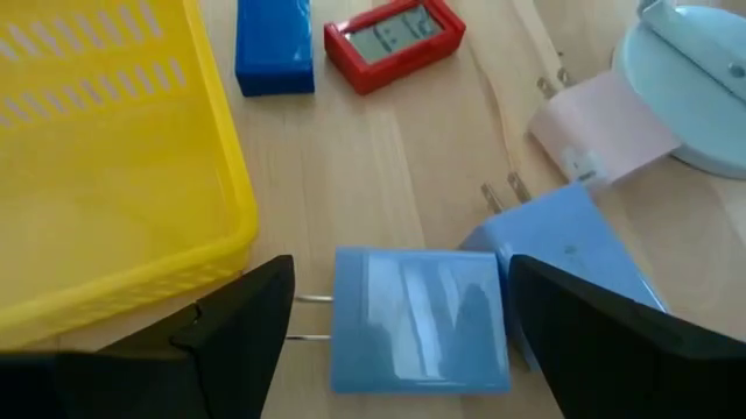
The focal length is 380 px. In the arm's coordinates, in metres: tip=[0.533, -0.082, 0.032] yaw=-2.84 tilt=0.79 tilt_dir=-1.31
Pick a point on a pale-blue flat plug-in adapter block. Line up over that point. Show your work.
Pale-blue flat plug-in adapter block: at (421, 317)
Where the gripper would land: (402, 285)
Error right in the image ≈ 0.006 m
Error up in the image ≈ -0.010 m
Image right, in the arm's axes = (cos(yaw), sin(yaw)) = (cos(-2.84), sin(-2.84)) = (-0.955, -0.297)
Image up, in the arm's axes = (-sin(yaw), cos(yaw)) = (0.297, -0.955)
Move = error right × image right + error up × image up = 0.006 × (-0.955, -0.297) + (-0.010) × (0.297, -0.955) = (-0.009, 0.008) m
Goal = tip + move = (0.533, -0.082) + (-0.009, 0.008) = (0.524, -0.074) m
Distance to move = √((-0.009)² + 0.008²) = 0.012 m
Lined up before the move (within 0.02 m)? 0.012 < 0.02, so yes
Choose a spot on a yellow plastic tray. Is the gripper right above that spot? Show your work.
Yellow plastic tray: at (104, 151)
Where the gripper would land: (402, 285)
Error right in the image ≈ -0.126 m
Error up in the image ≈ 0.061 m
Image right, in the arm's axes = (cos(yaw), sin(yaw)) = (cos(-2.84), sin(-2.84)) = (-0.955, -0.297)
Image up, in the arm's axes = (-sin(yaw), cos(yaw)) = (0.297, -0.955)
Move = error right × image right + error up × image up = -0.126 × (-0.955, -0.297) + 0.061 × (0.297, -0.955) = (0.138, -0.021) m
Goal = tip + move = (0.533, -0.082) + (0.138, -0.021) = (0.671, -0.103) m
Distance to move = √(0.138² + (-0.021)²) = 0.140 m
Lined up (within 0.02 m)? 0.140 ≥ 0.02, so no
